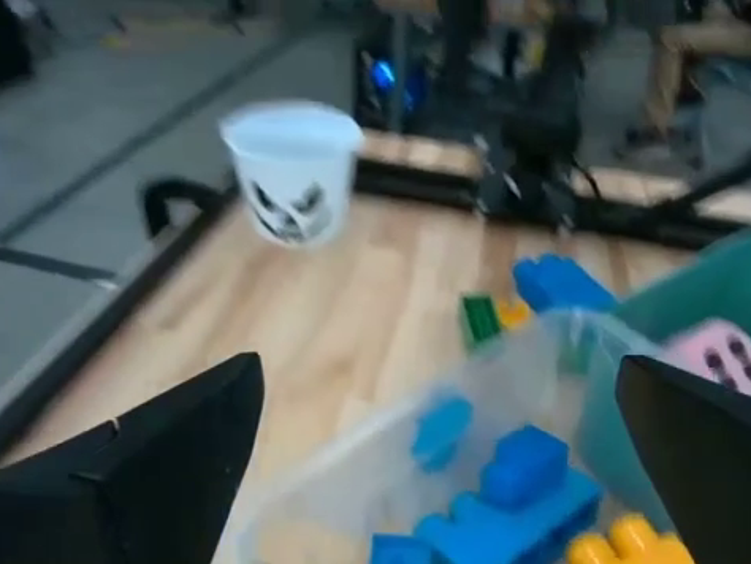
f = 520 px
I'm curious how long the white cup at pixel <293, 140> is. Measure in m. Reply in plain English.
0.176 meters end to end.

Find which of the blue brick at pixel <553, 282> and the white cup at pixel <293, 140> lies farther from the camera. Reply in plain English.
The white cup is the more distant one.

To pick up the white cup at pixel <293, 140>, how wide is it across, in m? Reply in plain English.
Something like 0.125 meters.

